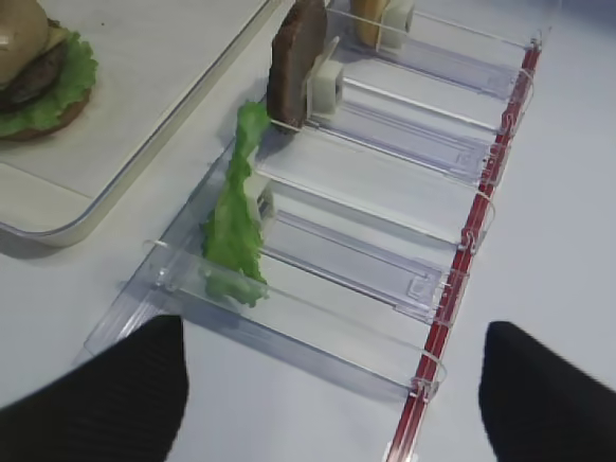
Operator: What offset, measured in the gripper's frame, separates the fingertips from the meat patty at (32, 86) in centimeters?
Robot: 20.7 cm left, 3.4 cm up and 26.3 cm forward, gripper frame.
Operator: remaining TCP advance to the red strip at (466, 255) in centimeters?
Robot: The red strip at (466, 255) is 21.2 cm ahead.
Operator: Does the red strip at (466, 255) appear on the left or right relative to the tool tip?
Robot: Right, that's it.
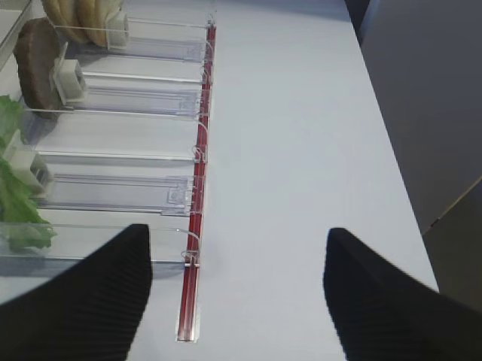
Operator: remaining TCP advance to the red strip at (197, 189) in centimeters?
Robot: The red strip at (197, 189) is 20.5 cm ahead.
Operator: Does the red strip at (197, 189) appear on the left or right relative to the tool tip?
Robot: Left, that's it.
